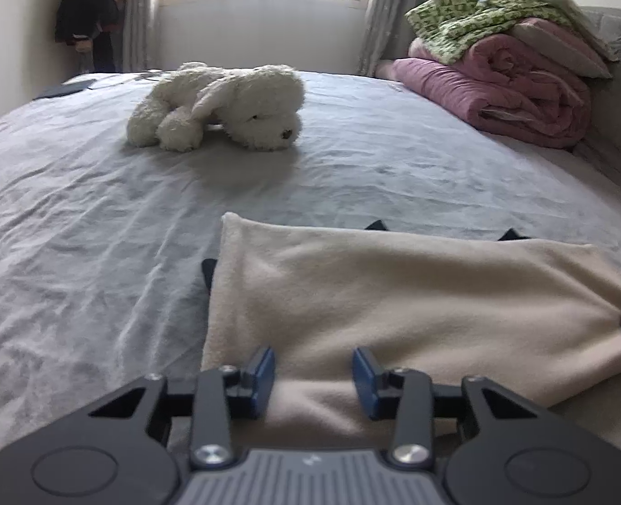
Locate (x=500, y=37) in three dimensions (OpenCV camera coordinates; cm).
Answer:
(52.1, -60.5, 69.1)

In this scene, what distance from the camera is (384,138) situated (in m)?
0.553

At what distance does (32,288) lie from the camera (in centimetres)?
19.3

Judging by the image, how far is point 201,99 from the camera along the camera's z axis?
39.9cm

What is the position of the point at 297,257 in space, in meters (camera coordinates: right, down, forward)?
(-0.008, 0.003, 0.208)

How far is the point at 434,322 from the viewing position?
181 mm

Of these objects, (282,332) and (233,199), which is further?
(233,199)

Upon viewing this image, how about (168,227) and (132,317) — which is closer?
(132,317)

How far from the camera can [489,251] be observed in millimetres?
235

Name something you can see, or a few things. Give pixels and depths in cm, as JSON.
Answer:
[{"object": "white plush dog", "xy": [225, 107], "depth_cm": 41.0}, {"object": "cream fleece garment", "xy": [406, 301], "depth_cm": 19.5}, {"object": "grey bed sheet", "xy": [88, 237], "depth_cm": 25.2}]

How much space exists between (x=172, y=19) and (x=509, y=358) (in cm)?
261.0

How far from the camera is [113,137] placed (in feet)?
1.530

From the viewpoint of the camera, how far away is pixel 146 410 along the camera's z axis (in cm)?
7.2

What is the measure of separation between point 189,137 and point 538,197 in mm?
524

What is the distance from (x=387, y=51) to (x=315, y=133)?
1.918m

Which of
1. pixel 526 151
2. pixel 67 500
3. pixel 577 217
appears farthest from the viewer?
pixel 526 151

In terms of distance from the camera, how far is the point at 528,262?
0.766ft

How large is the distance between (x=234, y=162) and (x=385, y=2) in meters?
2.129
